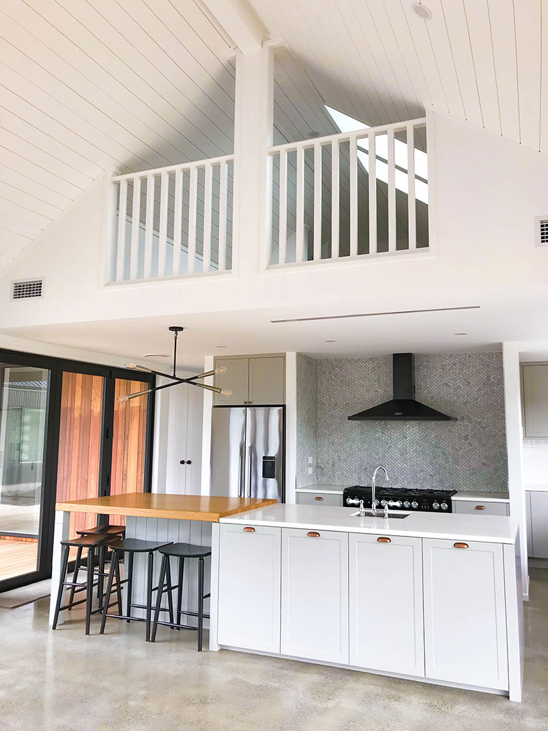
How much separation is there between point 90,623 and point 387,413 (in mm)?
3513

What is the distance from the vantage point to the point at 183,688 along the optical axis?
334cm

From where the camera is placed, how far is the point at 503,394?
6.24 metres

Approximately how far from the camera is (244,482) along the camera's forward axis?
21.3 ft

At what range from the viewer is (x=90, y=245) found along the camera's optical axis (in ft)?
15.8

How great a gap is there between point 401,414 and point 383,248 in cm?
247

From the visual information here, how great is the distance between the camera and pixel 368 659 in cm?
352

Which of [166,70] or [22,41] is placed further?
[166,70]

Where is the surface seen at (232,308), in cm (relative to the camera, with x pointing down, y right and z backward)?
(-42, -30, -424)

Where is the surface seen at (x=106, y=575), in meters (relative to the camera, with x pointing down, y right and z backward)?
(1.67, -1.33, -4.60)

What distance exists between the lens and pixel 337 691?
333 cm

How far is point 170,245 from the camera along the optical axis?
612 centimetres

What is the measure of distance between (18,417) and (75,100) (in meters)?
2.97

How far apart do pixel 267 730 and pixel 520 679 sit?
4.83 ft

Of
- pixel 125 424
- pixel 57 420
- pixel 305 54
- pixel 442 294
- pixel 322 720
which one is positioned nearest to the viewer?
pixel 322 720

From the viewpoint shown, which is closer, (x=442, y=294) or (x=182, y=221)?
(x=442, y=294)

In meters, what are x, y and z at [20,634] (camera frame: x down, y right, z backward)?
(1.95, -1.84, -4.20)

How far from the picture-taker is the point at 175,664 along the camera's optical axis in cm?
371

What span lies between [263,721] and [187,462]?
5755 millimetres

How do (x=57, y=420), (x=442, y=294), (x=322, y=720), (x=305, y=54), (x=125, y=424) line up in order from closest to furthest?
(x=322, y=720) → (x=442, y=294) → (x=305, y=54) → (x=57, y=420) → (x=125, y=424)

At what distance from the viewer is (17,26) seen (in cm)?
362

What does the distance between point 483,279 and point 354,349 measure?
2.69m

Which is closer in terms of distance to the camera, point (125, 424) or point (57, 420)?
point (57, 420)
